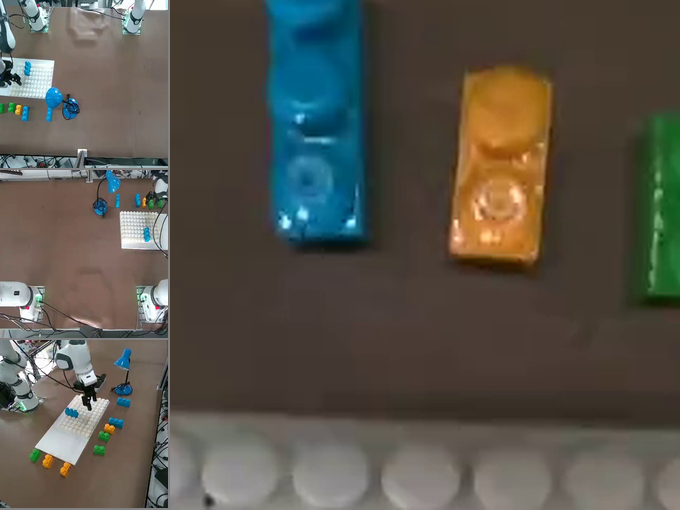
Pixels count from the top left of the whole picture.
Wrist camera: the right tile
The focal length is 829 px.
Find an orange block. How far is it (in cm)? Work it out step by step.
Pixel: (501, 167)
Edge pixels: (493, 263), (509, 68)
Span in the image = √((509 − 493)² + (263 − 68)²) = 196 px
Physical span ≈ 6.4 cm
Distance from the camera = focal length × physical span ÷ span in the image = 829 × 6.4 ÷ 196 = 27.1 cm
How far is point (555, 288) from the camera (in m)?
0.32
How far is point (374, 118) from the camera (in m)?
0.32
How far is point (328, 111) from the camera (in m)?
0.27
